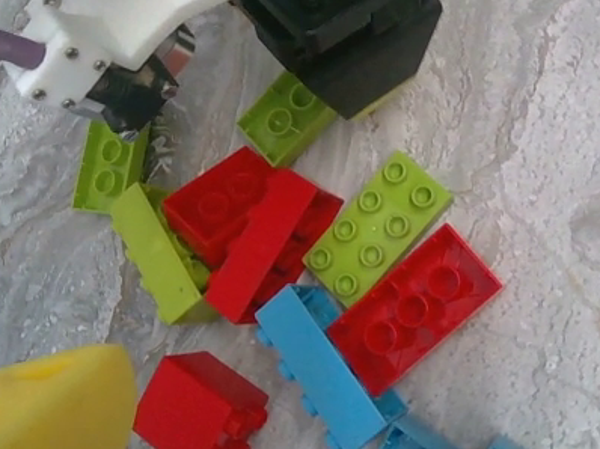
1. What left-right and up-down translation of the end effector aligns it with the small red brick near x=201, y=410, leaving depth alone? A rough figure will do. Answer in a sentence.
It needs 3 inches to the left and 5 inches down.
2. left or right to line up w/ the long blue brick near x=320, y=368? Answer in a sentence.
I'd say left.
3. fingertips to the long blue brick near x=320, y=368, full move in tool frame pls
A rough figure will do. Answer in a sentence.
In the end effector's frame, the offset from the fingertips to the long blue brick near x=320, y=368 is 1 inch to the left, 4 inches down and 4 inches forward.
